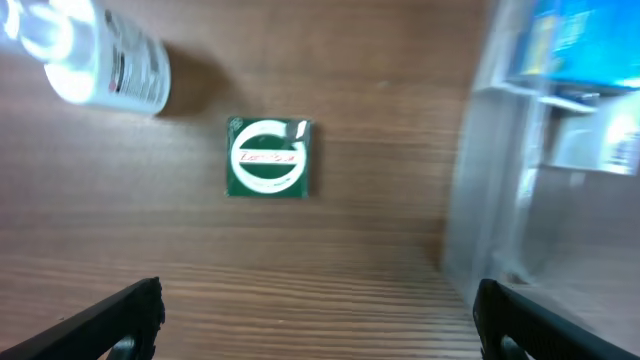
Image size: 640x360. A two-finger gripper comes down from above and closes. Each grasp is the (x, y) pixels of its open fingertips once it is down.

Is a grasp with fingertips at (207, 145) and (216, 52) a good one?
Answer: No

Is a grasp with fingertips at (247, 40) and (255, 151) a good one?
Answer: No

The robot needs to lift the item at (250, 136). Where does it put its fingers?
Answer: [[218, 156], [321, 157]]

